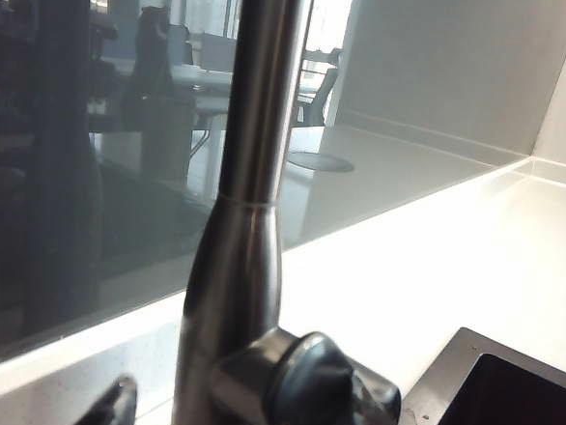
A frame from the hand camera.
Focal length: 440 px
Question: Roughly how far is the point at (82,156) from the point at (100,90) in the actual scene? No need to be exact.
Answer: 1 inch.

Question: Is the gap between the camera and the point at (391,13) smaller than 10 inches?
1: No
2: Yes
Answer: 1

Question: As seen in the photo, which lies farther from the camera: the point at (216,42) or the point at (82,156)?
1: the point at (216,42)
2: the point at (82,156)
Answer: 1

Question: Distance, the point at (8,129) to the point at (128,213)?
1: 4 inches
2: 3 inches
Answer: 2

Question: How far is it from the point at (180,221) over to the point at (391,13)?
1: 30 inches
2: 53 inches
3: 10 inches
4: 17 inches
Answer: 3

